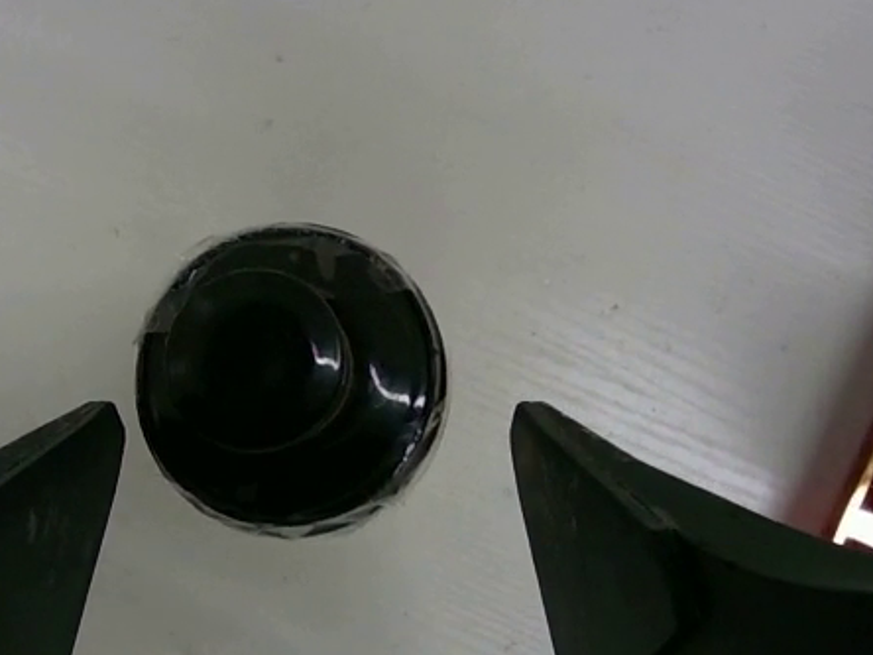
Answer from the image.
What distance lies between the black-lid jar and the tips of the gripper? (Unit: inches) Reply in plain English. About 1.6 inches straight-line.
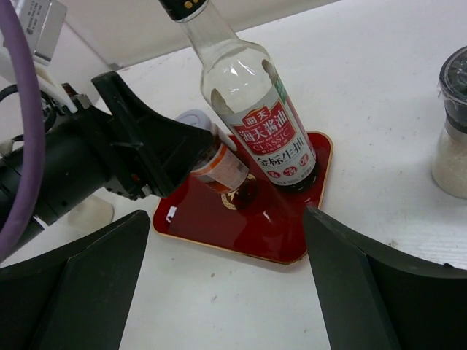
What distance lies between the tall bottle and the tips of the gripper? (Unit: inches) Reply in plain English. About 4.5 inches straight-line.
